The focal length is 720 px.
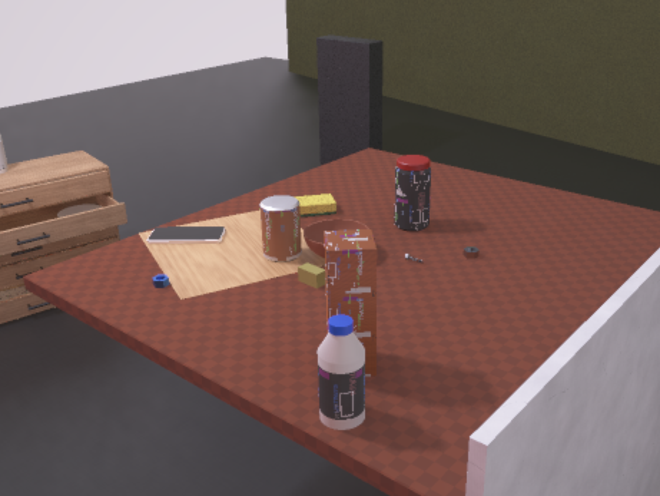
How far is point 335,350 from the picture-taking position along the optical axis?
868 millimetres

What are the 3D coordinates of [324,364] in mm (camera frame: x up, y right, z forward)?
(-142, -7, 876)

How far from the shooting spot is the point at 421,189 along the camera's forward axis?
56.43 inches

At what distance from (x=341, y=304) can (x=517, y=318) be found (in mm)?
341

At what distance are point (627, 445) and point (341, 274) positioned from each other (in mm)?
614

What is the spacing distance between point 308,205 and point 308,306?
0.399 m

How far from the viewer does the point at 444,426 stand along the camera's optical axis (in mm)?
906

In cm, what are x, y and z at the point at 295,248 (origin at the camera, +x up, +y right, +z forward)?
(-0.1, -6.4, 135.1)

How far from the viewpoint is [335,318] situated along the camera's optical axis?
87.9cm

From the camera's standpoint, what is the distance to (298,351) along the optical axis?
42.23 inches

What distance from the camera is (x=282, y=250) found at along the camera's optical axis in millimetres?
1340

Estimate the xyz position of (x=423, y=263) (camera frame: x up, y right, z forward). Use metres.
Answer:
(-0.028, 0.173, 1.328)

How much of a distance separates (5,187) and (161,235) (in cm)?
125.2

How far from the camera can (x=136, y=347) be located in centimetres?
113.0

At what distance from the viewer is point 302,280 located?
50.22 inches

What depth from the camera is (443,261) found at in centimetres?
134.2

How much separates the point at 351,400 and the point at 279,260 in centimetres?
50.2

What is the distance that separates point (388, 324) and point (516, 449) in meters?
0.399
